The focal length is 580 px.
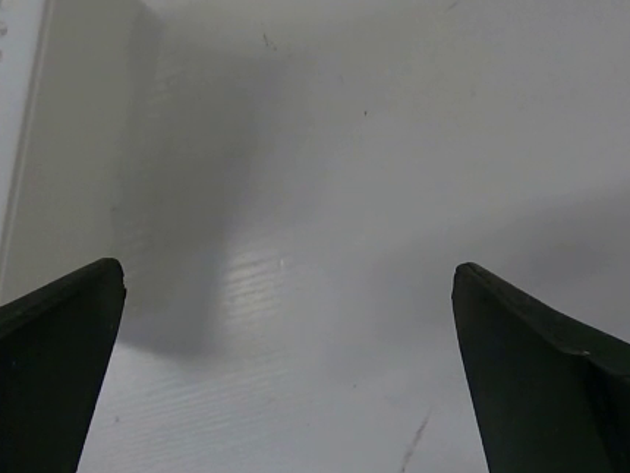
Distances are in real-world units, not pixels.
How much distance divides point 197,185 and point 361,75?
0.415 ft

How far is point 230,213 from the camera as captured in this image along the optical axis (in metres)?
0.365

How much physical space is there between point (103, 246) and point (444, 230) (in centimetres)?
21.6

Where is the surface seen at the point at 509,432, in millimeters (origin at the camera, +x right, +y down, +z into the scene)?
(37, 37, 112)

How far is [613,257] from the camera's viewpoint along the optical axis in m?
0.345

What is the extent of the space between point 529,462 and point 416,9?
32.1 centimetres

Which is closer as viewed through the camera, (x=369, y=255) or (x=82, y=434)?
(x=82, y=434)

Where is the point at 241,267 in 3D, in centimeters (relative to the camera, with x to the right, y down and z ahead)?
(-4.7, 1.9, 36.3)

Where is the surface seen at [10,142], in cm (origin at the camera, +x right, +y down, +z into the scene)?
(-10.4, -3.2, 19.2)

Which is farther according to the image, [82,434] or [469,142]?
[469,142]

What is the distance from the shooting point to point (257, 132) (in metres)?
0.367

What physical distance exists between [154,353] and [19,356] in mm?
276

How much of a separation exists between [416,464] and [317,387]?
0.074m

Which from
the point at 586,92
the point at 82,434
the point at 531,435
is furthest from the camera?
the point at 586,92

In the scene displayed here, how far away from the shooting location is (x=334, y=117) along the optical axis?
36.3cm

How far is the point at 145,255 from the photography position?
1.210ft

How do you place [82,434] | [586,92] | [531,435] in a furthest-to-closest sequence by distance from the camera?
[586,92] → [82,434] → [531,435]

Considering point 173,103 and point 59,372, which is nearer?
point 59,372

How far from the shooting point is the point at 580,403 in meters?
0.082

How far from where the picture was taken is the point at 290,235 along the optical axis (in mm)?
361

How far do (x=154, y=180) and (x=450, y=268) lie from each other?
0.641 ft

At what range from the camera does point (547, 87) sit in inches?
13.88

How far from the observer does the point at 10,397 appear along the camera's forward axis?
0.315 feet
